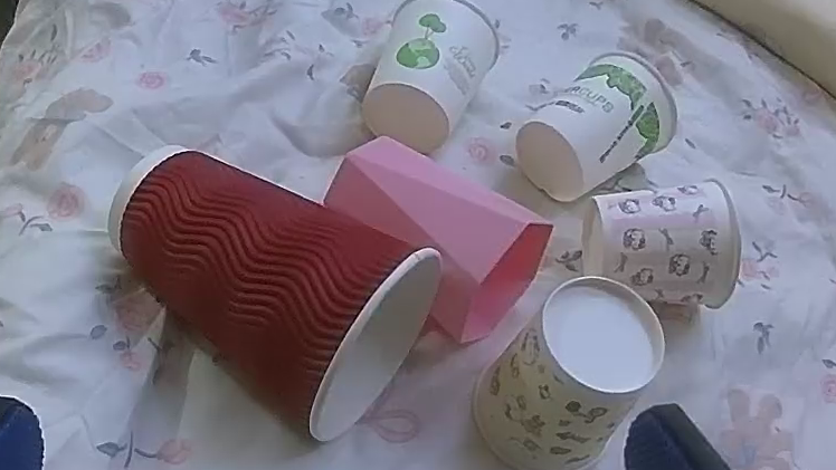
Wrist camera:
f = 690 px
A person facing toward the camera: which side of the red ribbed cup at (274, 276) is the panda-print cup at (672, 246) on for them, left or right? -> Left.
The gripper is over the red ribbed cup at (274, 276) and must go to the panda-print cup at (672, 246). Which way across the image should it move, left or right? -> Right.
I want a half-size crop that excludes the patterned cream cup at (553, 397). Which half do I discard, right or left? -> Right.
